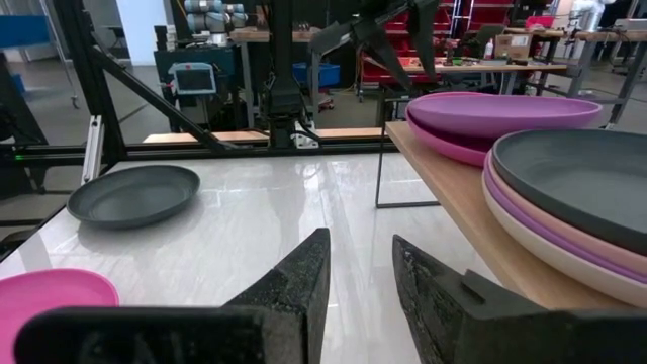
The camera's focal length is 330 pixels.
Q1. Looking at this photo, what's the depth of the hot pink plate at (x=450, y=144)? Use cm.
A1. 33.1 centimetres

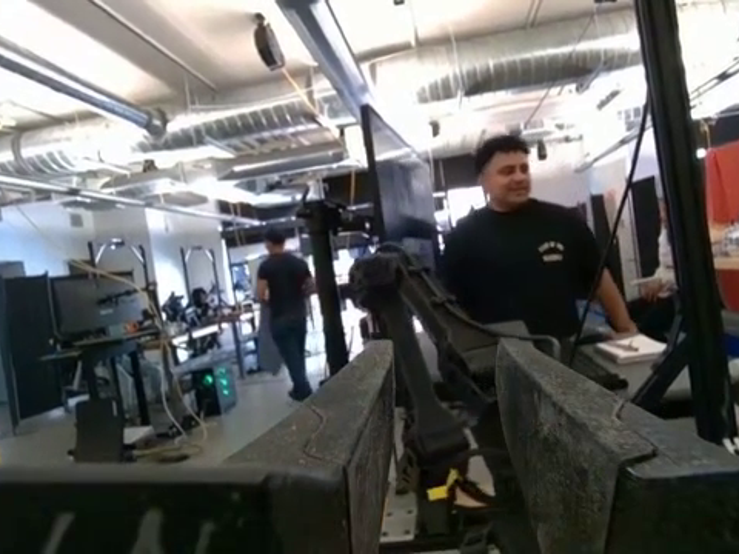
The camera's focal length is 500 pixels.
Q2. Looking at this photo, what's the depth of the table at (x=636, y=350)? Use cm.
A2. 111.8 centimetres

